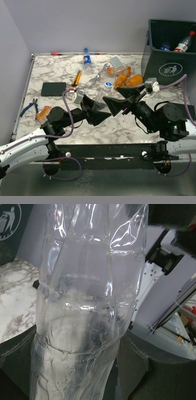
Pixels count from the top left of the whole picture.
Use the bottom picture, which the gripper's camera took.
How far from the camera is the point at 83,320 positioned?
0.323 ft

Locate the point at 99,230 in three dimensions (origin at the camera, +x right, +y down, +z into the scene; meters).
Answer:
(0.001, -0.040, 0.094)

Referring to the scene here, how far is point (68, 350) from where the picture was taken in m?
0.100

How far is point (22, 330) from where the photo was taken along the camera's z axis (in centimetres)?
46.4

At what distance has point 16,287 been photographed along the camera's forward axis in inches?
22.76

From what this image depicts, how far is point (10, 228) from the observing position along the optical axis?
1.723 feet

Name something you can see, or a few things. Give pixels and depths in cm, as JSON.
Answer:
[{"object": "bottle", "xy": [86, 297], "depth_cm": 9.7}]

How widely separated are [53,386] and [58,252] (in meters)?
0.086

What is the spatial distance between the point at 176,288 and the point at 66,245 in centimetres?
72.6

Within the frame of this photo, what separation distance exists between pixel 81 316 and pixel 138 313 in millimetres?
749

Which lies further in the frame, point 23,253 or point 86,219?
point 23,253

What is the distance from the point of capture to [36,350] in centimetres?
10.7

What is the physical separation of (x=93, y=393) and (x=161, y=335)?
2.603 ft

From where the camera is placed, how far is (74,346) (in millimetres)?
101

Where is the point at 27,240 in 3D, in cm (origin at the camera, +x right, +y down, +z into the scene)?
(-31.4, -27.5, 72.0)

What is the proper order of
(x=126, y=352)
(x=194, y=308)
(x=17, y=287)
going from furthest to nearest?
(x=194, y=308), (x=17, y=287), (x=126, y=352)

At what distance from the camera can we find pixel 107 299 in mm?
101

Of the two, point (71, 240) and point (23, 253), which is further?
point (23, 253)
